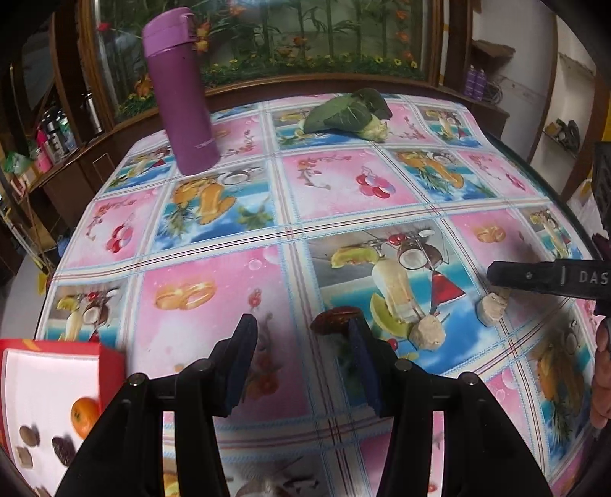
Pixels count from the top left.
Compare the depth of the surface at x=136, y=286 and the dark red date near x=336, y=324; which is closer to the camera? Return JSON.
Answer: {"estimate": "dark red date near x=336, y=324"}
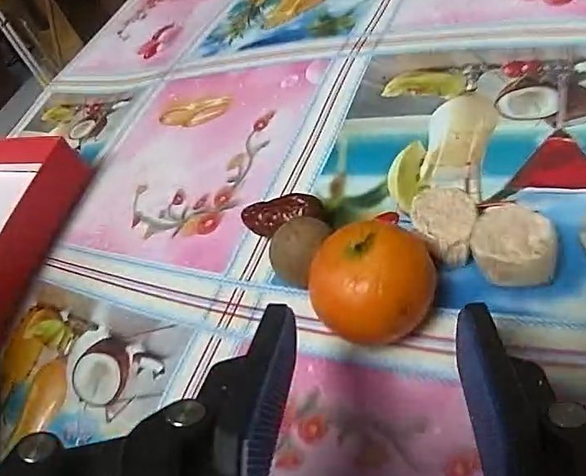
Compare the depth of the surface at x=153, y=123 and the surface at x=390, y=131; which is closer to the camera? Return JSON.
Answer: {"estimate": "surface at x=390, y=131"}
